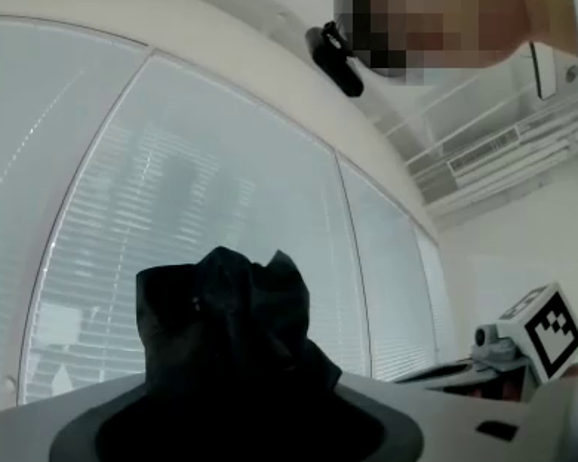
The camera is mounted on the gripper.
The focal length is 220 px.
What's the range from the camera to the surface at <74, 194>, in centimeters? Approximately 35.0 cm
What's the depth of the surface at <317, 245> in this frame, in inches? Approximately 33.9 in
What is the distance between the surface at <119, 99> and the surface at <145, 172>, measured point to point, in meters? Approximately 0.286 m
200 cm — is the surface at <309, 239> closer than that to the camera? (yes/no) Yes
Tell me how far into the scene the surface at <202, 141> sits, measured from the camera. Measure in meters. Approximately 0.671 m
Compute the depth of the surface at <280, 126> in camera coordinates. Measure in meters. Approximately 1.056 m
